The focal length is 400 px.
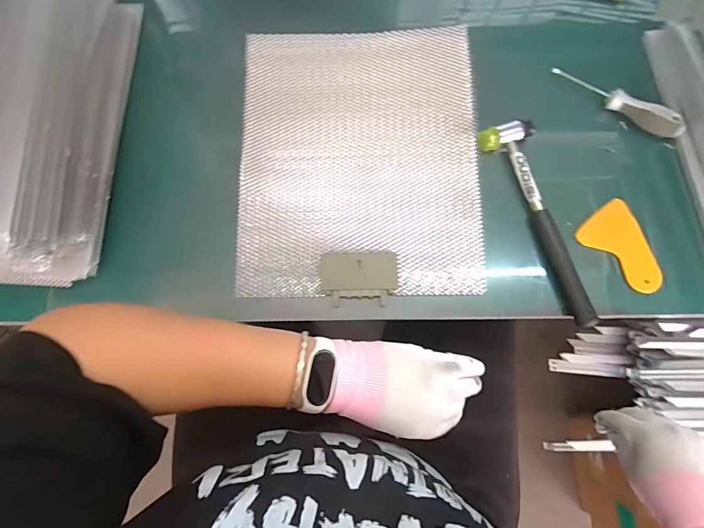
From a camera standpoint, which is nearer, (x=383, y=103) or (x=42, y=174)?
(x=42, y=174)

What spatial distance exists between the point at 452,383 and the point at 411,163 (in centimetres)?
25.4

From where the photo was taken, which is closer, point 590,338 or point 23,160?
point 23,160

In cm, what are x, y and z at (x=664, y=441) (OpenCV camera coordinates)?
(32.8, 18.6, 42.0)

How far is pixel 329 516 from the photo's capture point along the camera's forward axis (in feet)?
0.833

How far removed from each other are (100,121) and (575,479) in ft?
4.072

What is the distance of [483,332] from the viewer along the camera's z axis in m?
0.554

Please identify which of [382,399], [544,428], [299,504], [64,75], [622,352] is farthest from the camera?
[544,428]

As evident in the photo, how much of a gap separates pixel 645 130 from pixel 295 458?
51.8 centimetres

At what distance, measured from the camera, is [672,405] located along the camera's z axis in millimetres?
523

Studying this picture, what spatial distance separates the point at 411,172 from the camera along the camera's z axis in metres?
0.468

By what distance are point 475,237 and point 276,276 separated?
225mm

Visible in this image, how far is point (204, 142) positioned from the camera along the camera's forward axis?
95.8cm

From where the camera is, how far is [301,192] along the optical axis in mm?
465

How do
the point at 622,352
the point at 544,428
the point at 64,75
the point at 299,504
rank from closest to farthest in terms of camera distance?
the point at 299,504, the point at 64,75, the point at 622,352, the point at 544,428

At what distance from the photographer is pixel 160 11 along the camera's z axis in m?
0.936

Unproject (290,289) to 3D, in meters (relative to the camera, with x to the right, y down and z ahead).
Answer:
(-0.069, 0.028, 0.443)

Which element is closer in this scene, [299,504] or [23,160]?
[299,504]

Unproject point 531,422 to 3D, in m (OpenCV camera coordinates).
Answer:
(0.484, 0.429, 1.076)

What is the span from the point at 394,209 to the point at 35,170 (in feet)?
1.149

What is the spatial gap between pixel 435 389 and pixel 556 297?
19.7cm

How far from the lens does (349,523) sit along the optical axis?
0.256 m

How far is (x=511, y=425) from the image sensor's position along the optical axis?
0.553 m
